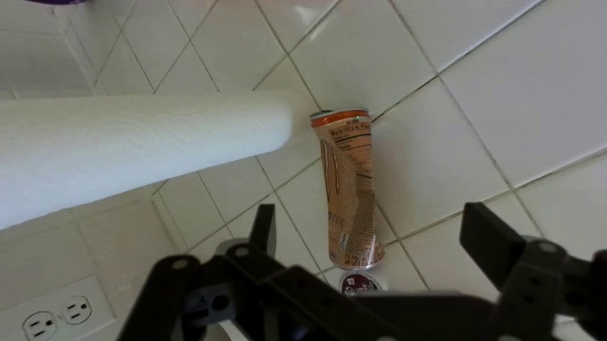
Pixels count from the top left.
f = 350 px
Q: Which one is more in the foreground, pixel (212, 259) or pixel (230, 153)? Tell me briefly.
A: Pixel (212, 259) is in front.
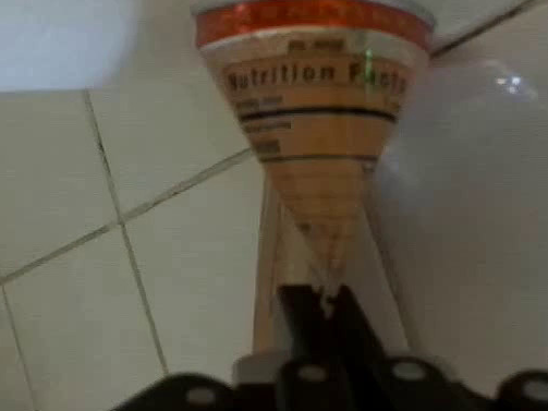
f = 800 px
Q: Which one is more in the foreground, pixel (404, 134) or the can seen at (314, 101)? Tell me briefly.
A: The can seen at (314, 101) is in front.
